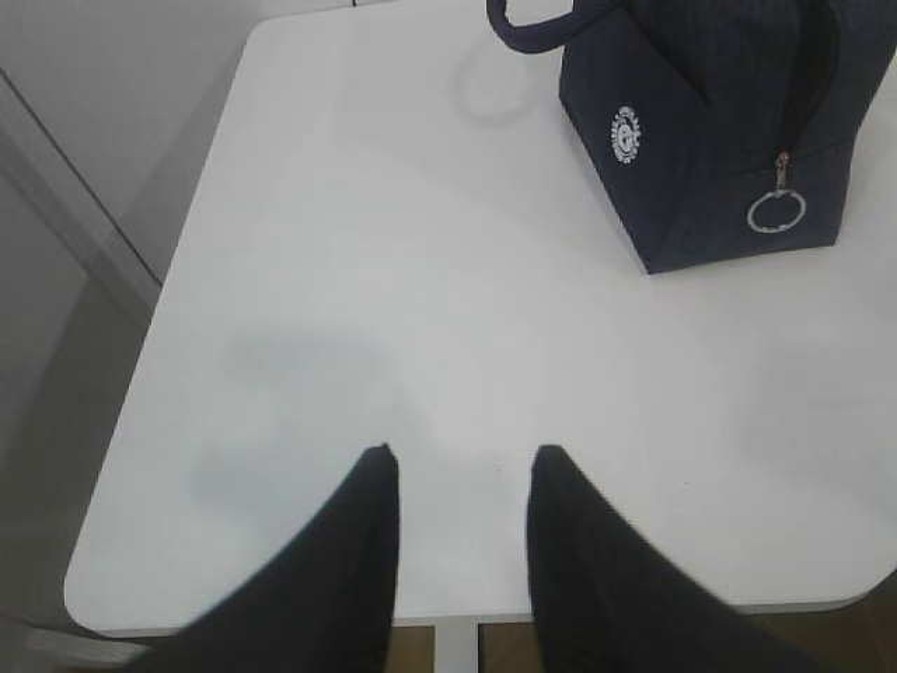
How far do I shift left or right to line up with the bag at (714, 126) in mm? Roughly is fine.
129 to the right
Would the hand remain short of the bag at (714, 126) following a 520 millimeters forward move along its axis? True or false?
False
My hand camera: how far up or down to the bag at (714, 126) from my aim in mm? Roughly is fine.
38 up
